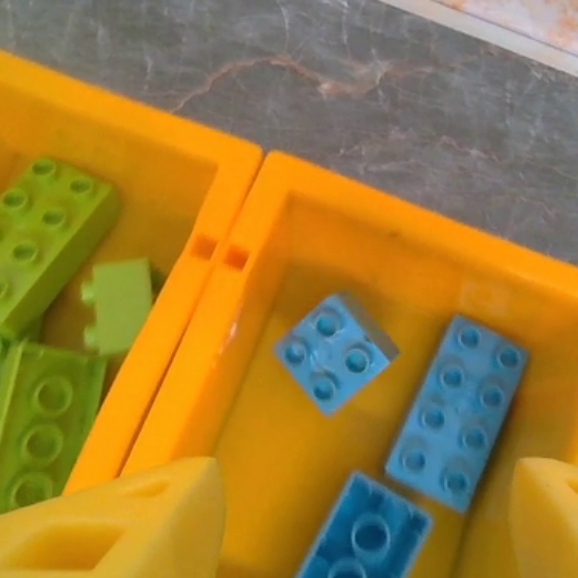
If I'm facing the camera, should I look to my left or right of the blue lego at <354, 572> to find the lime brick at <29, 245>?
right
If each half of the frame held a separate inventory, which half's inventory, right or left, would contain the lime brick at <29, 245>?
left
